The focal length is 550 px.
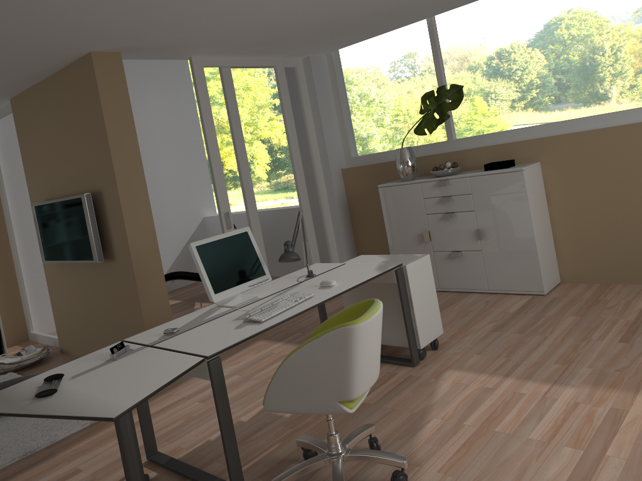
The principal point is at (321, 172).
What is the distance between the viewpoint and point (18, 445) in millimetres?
3502

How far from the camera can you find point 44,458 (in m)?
3.34

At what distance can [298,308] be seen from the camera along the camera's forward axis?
304 centimetres

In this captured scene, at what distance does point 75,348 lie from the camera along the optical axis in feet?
17.6

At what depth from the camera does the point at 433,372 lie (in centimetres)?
353

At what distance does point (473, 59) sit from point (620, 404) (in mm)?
3342

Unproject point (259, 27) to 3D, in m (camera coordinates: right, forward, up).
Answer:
(-0.50, 4.53, 1.19)

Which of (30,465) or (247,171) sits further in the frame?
(247,171)

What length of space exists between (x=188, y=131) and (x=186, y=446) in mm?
5737

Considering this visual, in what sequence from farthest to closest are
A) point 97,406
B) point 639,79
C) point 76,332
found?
1. point 76,332
2. point 639,79
3. point 97,406

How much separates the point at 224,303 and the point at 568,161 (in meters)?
3.13

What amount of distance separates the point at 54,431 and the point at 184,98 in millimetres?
5489

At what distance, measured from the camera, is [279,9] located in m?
4.12

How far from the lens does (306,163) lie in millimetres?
6192

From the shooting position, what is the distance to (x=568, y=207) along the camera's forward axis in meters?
4.76

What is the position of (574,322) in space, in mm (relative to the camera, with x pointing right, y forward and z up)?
(1810, 3939, -1071)

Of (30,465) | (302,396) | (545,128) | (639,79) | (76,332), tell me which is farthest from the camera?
(76,332)

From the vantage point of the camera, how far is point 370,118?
615 cm

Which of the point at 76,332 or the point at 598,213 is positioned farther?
the point at 76,332

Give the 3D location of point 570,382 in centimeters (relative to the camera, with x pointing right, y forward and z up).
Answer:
(139, 308, -118)

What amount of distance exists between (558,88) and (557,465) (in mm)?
3281

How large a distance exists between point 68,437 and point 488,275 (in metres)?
3.51

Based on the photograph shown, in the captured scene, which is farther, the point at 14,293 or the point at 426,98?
the point at 14,293
